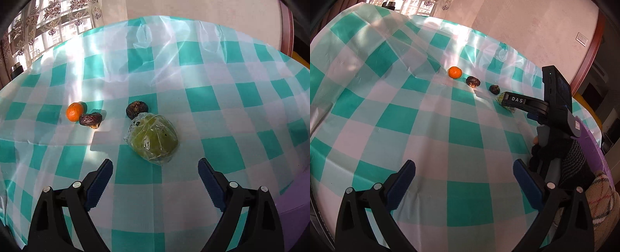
Operator: depth from camera for point (193, 199)
(in inches) Tell me briefly.
Robot: 4.2 inches or so.
Operator: Who's closer to the camera, point (174, 100) or the oblong dark fruit at (89, 119)? Tell me briefly.
Robot: The oblong dark fruit at (89, 119).
Operator: Given 2 inches, is point (178, 173) nearer the camera than that?
Robot: no
Operator: Find the depth of the round dark fruit at (137, 109). (in inches) Tell me briefly.
Robot: Roughly 7.1 inches from the viewpoint.
Operator: Find the depth of point (102, 74). (in inches) Tell me briefly.
Robot: 8.9 inches from the camera.
Operator: I'd like the distance from the camera to the orange at (74, 112). (in inches) Tell me briefly.
Robot: Approximately 7.5 inches.
